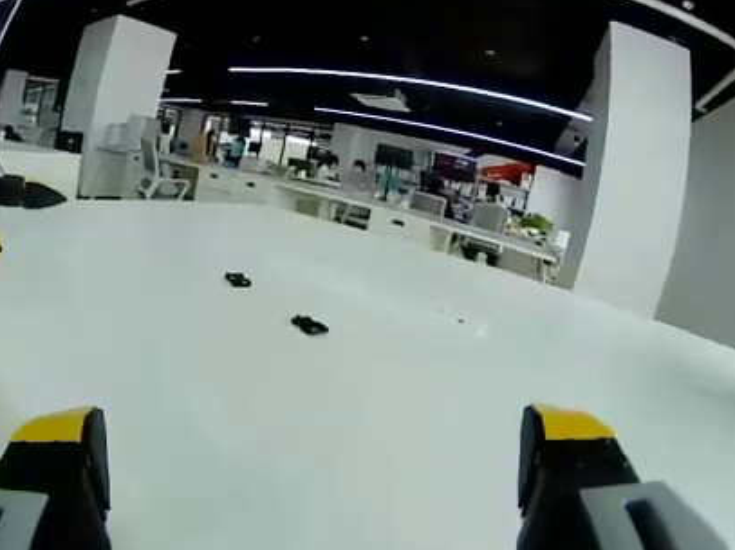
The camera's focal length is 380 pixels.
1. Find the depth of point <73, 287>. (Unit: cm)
25.9 cm
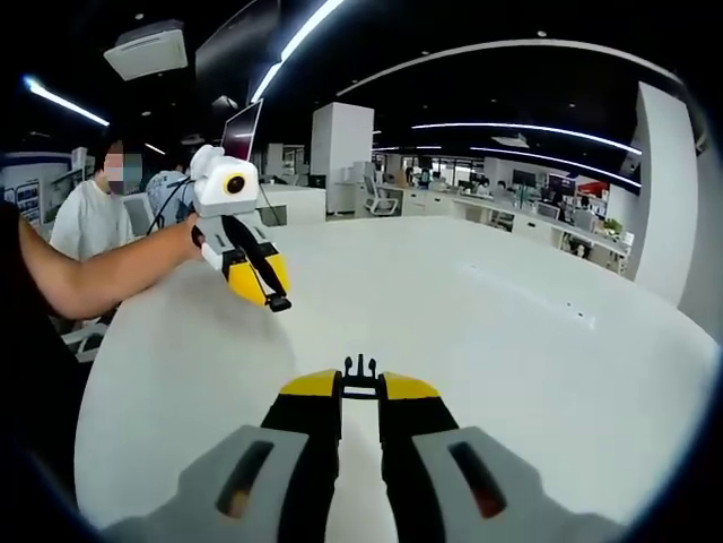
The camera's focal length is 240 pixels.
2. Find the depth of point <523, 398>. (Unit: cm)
14.7 cm
